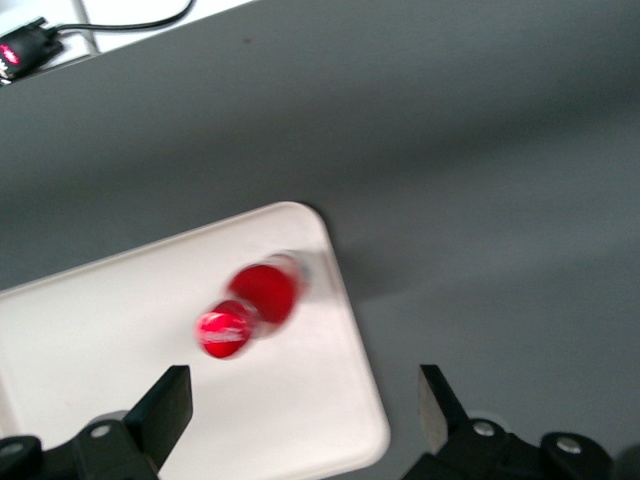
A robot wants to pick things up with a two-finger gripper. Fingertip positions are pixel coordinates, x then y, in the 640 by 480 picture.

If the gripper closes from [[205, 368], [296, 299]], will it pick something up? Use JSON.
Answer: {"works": true}

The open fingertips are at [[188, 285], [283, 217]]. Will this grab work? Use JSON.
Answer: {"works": false, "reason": "misses"}

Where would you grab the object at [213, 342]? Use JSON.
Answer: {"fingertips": [[218, 277], [283, 338]]}

